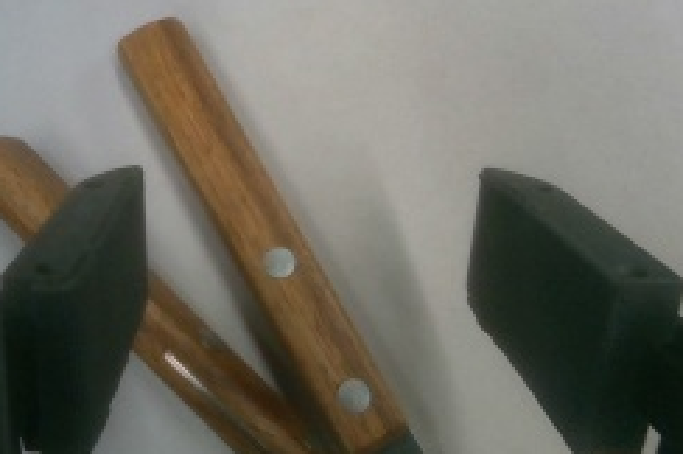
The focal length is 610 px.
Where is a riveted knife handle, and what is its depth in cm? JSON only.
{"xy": [331, 362], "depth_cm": 11.1}
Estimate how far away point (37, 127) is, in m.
0.14
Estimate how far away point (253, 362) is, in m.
0.13
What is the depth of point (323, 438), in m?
0.11
